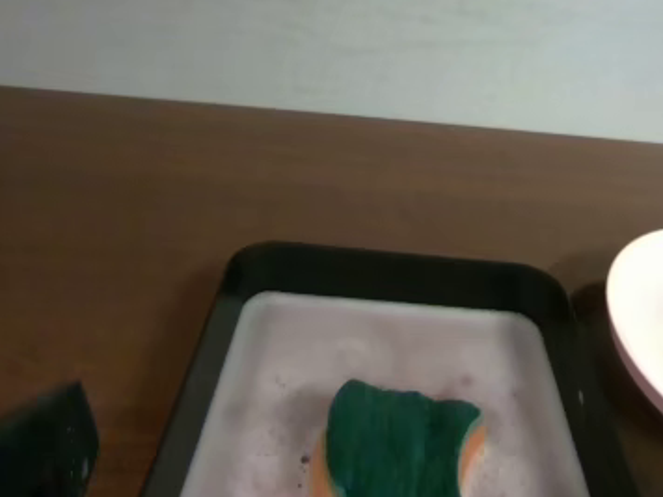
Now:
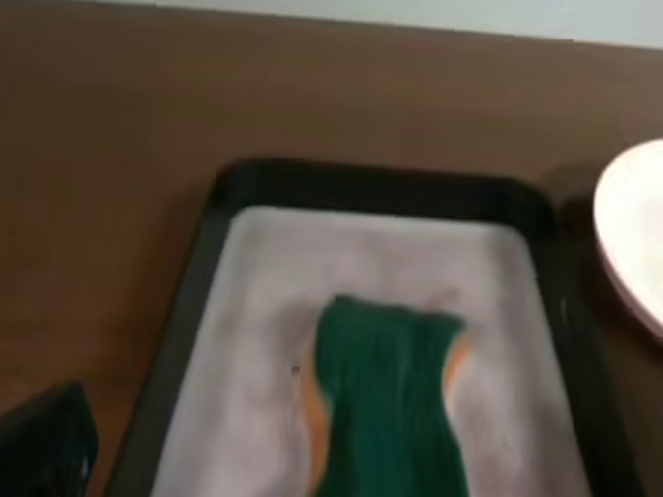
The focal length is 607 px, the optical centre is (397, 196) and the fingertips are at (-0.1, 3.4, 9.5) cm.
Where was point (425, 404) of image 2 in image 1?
[441, 496]
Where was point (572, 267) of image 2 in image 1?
[589, 357]
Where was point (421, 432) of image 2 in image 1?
out of view
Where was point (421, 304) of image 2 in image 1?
[435, 391]
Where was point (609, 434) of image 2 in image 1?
out of view
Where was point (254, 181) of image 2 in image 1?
[267, 266]
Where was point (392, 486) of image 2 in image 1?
out of view
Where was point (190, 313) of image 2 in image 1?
[200, 398]
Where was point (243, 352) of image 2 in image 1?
[252, 440]
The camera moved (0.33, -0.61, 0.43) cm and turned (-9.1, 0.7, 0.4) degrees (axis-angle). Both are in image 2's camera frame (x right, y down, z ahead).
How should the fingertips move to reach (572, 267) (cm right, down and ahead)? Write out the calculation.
Match in image 1: (589, 357)
Lens distortion: small, but the shift is too small to rely on once the turn is undone
Depth by eye ≈ 30.9 cm
Right of the camera = (x - centre x) × depth / focal length = (572 - 397) × 30.9 / 607 = 8.9 cm
Down from the camera = (y - centre y) × depth / focal length = (267 - 196) × 30.9 / 607 = 3.6 cm
From the fingertips = (right, down, depth) - fingertips = (8.9, 3.6, 30.9) - (-0.1, 3.4, 9.5) = (9.0, 0.2, 21.4) cm
Is that point where the fingertips would close? no
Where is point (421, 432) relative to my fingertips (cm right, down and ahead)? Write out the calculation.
Match in image 1: out of view, so can't triangulate
Depth by eye ≈ 23.4 cm
Right of the camera = (x - centre x) × depth / focal length = (421 - 397) × 23.4 / 607 = 0.9 cm
Down from the camera = (y - centre y) × depth / focal length = (432 - 196) × 23.4 / 607 = 9.1 cm
From the fingertips = (right, down, depth) - fingertips = (0.9, 9.1, 23.4) - (-0.1, 3.4, 9.5) = (1.0, 5.7, 13.9) cm
Is that point where the fingertips would close? no
